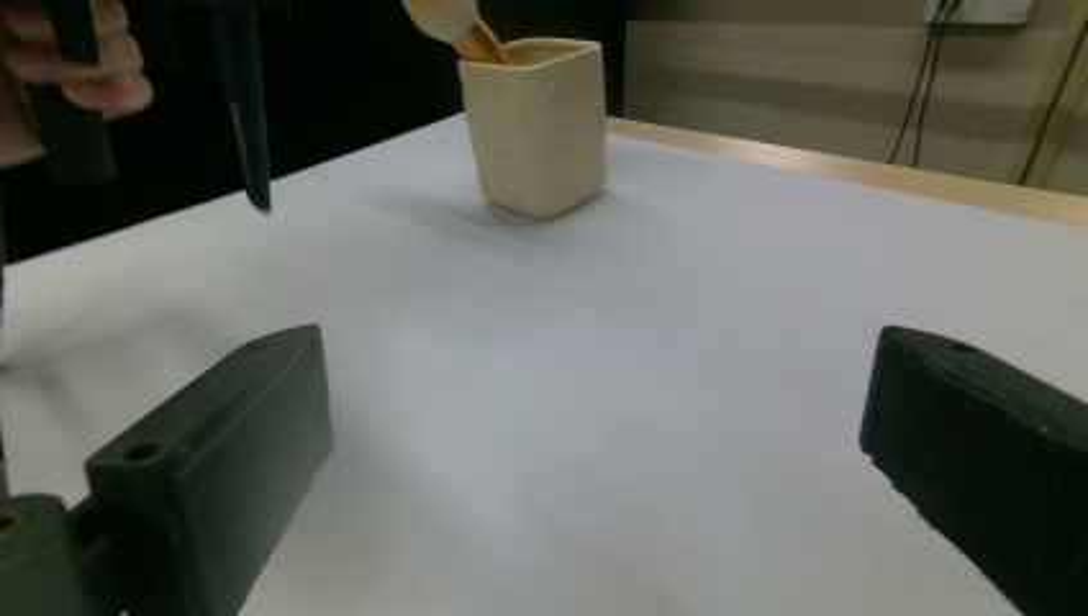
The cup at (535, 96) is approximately 9.5 cm in width.
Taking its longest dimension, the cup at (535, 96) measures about 13.7 cm.
